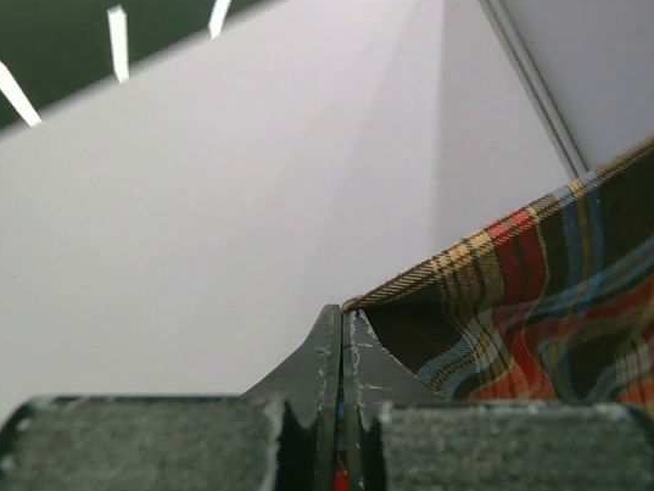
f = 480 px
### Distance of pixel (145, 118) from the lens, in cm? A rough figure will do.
62cm.

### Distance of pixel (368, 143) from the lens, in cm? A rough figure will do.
72cm.

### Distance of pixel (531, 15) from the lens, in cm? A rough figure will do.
78cm.

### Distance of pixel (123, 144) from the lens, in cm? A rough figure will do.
61cm.

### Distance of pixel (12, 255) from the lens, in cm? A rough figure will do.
57cm.

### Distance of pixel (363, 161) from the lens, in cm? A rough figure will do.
72cm.

